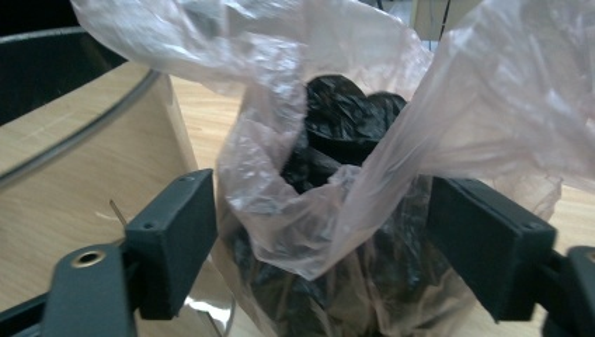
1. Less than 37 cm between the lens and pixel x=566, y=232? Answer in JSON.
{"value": true}
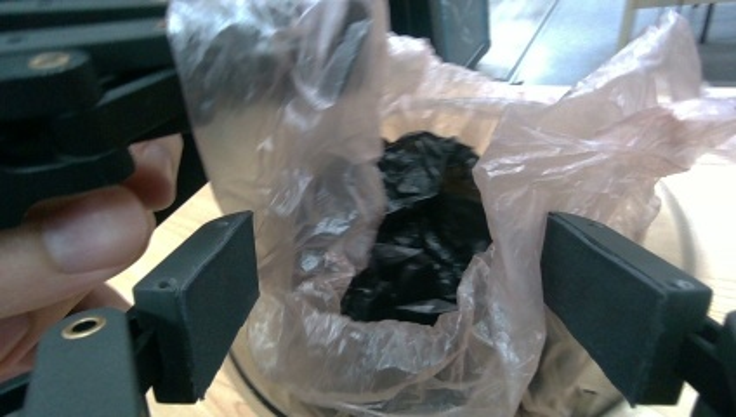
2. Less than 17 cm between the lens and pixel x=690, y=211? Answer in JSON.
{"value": false}
